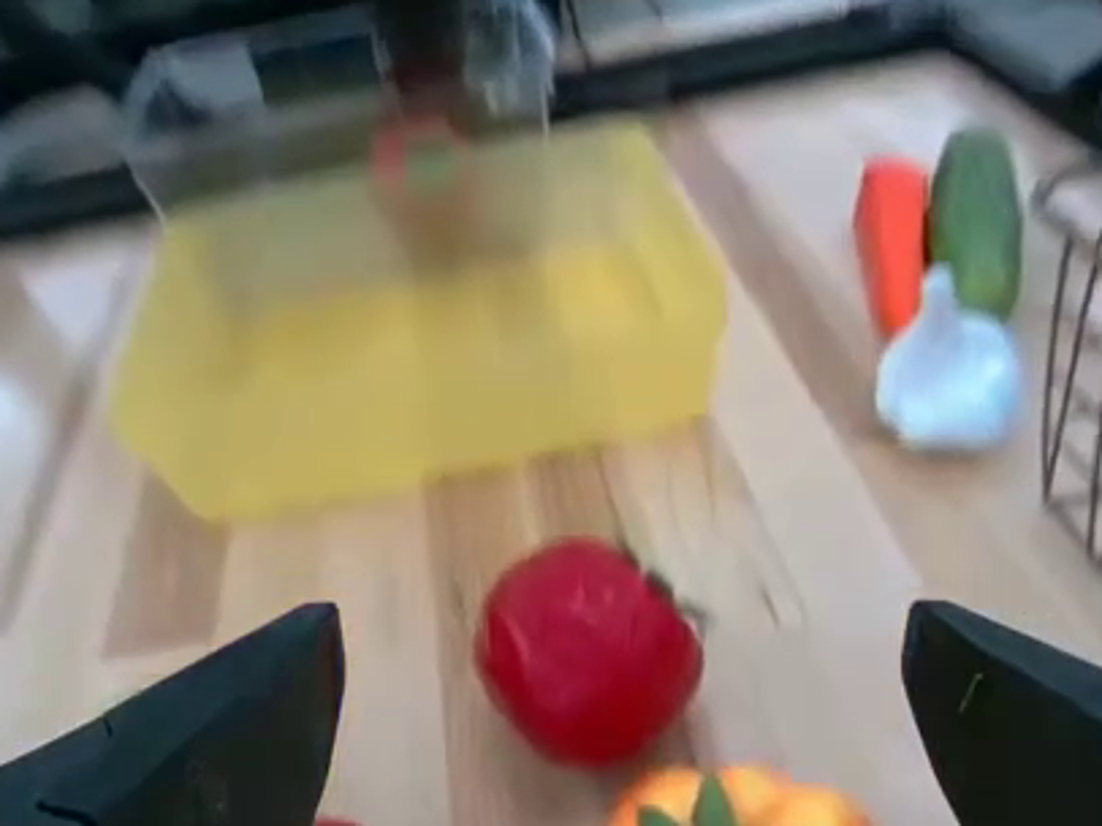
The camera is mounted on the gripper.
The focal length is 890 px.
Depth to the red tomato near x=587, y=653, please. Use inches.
9.6 inches
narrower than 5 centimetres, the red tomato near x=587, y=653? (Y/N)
N
